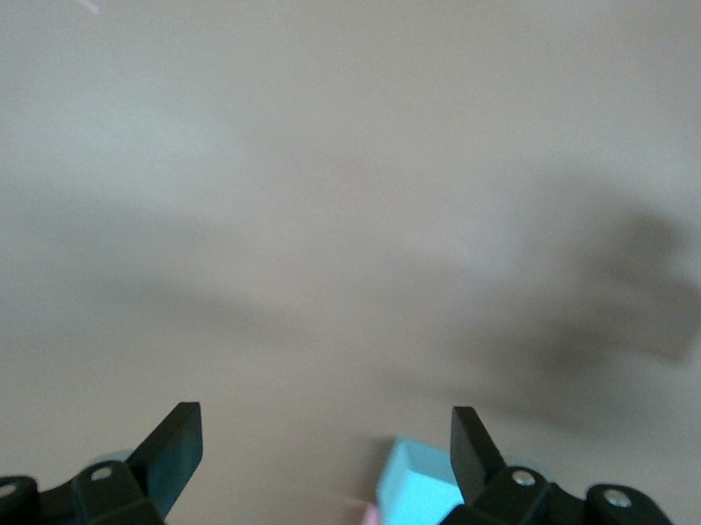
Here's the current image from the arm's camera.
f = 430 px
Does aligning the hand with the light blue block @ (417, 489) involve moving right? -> yes
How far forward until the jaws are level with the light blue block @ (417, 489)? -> Looks like 15.3 centimeters.
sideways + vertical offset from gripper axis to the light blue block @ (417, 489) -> Move 6.0 centimeters right and 12.4 centimeters down.
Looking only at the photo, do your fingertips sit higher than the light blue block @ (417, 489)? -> Yes.
